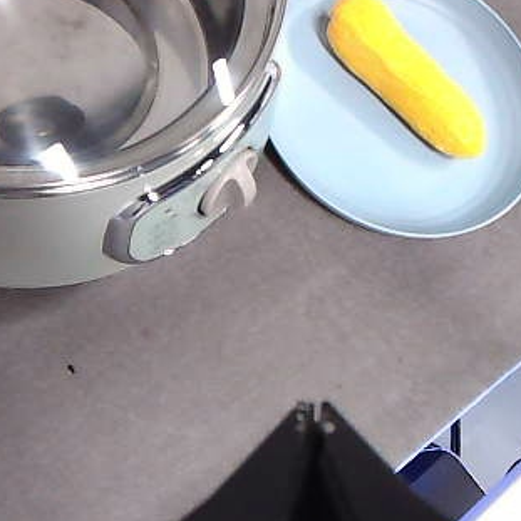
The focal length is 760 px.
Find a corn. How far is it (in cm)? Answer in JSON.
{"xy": [371, 39], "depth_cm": 49.0}
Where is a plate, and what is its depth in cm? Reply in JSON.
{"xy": [340, 139], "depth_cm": 48.9}
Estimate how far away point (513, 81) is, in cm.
52.3
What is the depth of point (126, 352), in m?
0.420
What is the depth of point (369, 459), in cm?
10.6
